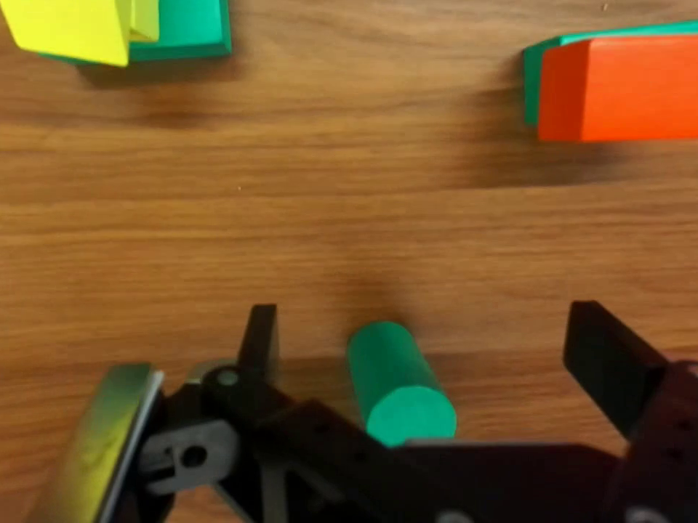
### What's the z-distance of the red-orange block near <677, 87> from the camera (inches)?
6.0

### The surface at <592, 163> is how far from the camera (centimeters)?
21.7

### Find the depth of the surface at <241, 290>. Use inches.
8.6

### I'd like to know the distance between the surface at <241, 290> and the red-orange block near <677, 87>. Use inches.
6.4

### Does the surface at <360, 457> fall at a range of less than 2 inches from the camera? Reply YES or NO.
NO

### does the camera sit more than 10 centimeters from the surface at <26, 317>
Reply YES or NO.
YES

